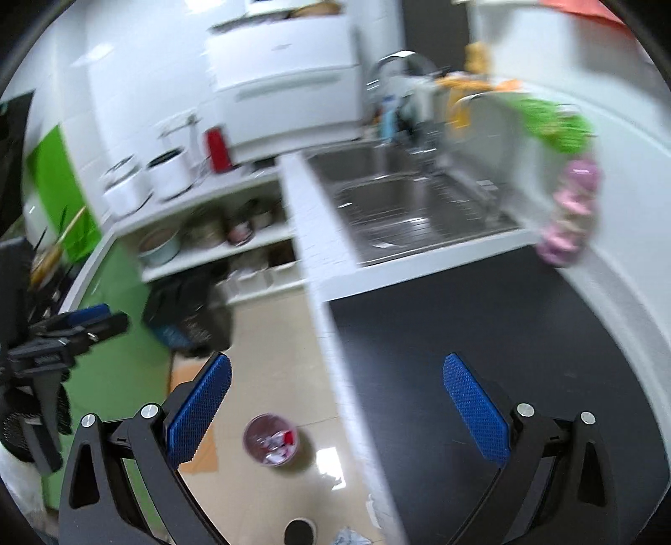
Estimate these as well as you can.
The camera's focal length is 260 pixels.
> Which of the black countertop at x=482, y=335 and the steel sink at x=402, y=209 is at the front, depth-wise?
The black countertop.
> distance from camera to pixel x=139, y=244?
Approx. 1.141 m.
> Which is farther out, pixel x=497, y=251 or pixel x=461, y=212?
Pixel x=461, y=212.
> Work out how far pixel x=468, y=117 is from the camera's viewpoint.
Approx. 0.406 m.
> Tell me the distance between the camera and pixel x=470, y=294.
Approx. 0.356 m.
